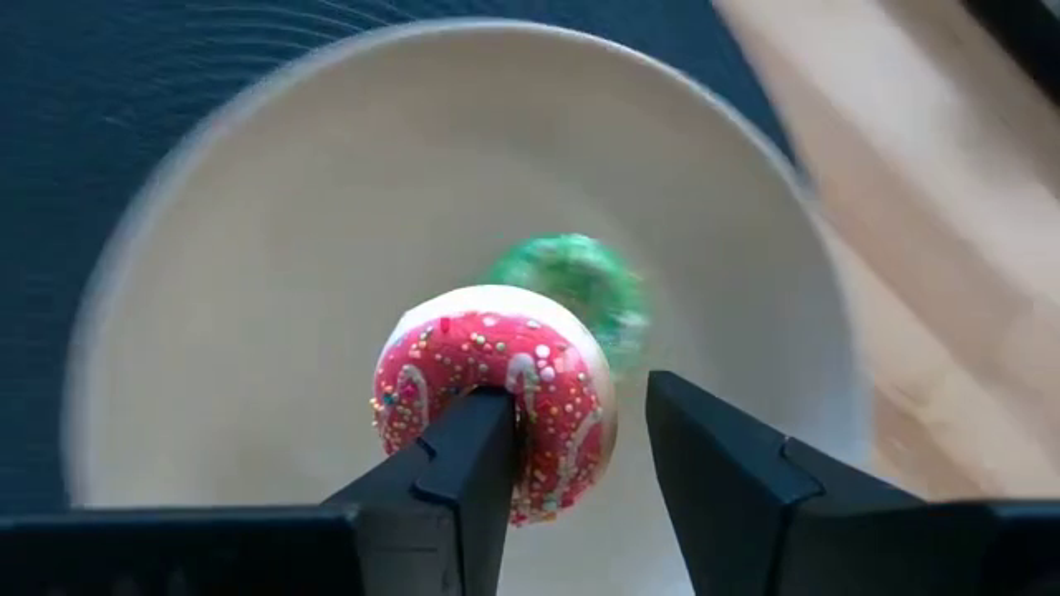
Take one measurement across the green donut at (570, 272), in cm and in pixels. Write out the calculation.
Physical span ≈ 4.4 cm
Edge pixels: (515, 245), (644, 332)
Span in pixels = √((644 - 515)² + (332 - 245)²) = 156 px
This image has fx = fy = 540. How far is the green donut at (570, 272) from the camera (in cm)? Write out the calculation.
Distance from the camera = focal length · physical span / span in pixels = 540 · 4.4 / 156 = 15.2 cm
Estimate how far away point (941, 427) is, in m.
0.192
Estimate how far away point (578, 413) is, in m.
0.092
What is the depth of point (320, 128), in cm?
15.0
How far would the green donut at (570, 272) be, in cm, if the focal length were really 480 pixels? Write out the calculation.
Distance from the camera = focal length · physical span / span in pixels = 480 · 4.4 / 156 = 13.5 cm
